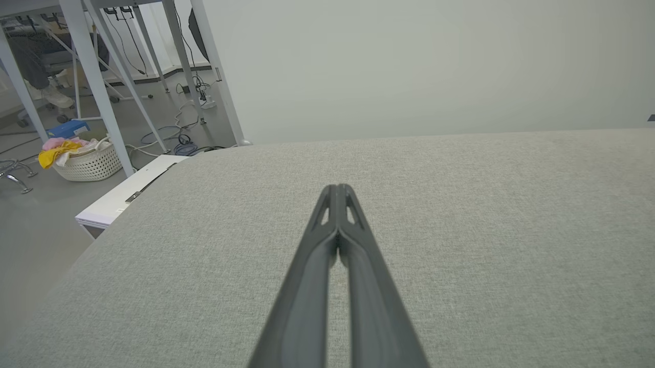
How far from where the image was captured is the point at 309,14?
1.802ft

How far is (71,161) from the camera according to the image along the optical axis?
102.7cm

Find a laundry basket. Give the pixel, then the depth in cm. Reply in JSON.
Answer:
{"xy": [87, 158], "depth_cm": 104.2}

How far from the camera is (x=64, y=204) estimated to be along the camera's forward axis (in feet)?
3.362

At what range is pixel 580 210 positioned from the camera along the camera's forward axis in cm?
26.4

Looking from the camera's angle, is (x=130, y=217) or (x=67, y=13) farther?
(x=67, y=13)

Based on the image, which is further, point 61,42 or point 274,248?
point 61,42

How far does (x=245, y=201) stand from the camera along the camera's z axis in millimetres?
336

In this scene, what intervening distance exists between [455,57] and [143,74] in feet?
8.833

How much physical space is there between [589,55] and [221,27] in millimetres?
862

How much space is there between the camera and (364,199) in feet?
1.022

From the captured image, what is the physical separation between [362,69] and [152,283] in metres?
0.584

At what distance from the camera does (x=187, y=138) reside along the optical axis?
1.435m

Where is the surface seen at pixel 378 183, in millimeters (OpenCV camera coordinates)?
(68, 10, 335)

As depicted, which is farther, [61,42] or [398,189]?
[61,42]

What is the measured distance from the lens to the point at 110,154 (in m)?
1.125

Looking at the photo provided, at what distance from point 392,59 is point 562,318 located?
564 mm

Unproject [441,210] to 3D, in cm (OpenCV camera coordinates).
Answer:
(13.1, 4.0, 28.5)
